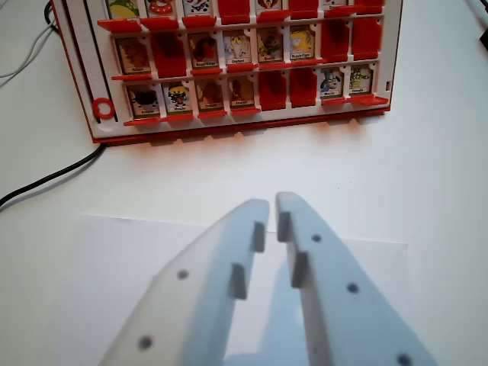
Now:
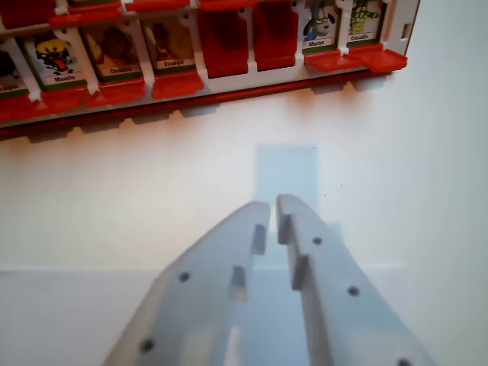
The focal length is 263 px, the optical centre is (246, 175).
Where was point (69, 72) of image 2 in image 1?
[183, 105]
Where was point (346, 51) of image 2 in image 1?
[349, 97]
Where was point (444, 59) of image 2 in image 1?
[423, 106]
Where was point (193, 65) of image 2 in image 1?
[252, 104]
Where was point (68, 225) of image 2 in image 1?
[167, 195]
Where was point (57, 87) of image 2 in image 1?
[174, 113]
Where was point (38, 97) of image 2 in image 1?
[164, 118]
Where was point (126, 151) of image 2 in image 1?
[206, 154]
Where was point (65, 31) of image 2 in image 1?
[187, 82]
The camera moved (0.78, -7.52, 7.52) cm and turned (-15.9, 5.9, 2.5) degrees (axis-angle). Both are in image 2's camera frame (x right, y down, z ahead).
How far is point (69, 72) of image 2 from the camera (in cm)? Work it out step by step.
Match in image 1: (183, 105)
Lens distortion: small
With the camera's turn undone = (183, 105) rotated by (15.9, -5.9, -2.5) degrees = (138, 18)
Parallax in x = 138 - 69 = 69 px
Pixels from centre = 138 - 246 = -108 px
Depth = (focal length · move right - pixels from centre · move ahead) / parallax = (263 · 0.78 - (-108) · 7.52) / 69 = (205.14 - (-812.16)) / 69 = 1017.3 / 69 = 14.7 cm
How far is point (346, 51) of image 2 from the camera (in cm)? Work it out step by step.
Match in image 1: (349, 97)
Lens distortion: small
With the camera's turn undone = (349, 97) rotated by (15.9, -5.9, -2.5) degrees = (325, 8)
Parallax in y = 8 - 51 = -43 px
Pixels from centre = 8 - 175 = -167 px
Depth = (focal length · move down - pixels from centre · move ahead) / parallax = (263 · (-7.52) - (-167) · 7.52) / (-43) = (-1977.76 - (-1255.84)) / (-43) = -721.92 / (-43) = 16.8 cm
